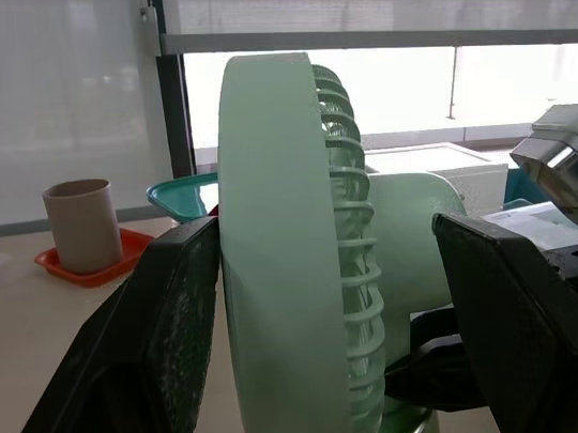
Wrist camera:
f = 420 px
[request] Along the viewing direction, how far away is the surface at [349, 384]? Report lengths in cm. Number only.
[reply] 8.8
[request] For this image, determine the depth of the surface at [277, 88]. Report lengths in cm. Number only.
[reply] 10.1
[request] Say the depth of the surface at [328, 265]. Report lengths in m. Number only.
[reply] 0.081
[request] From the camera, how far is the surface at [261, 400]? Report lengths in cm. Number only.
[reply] 8.3
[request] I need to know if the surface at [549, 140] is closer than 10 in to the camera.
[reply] yep
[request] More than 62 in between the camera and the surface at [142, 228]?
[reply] nope
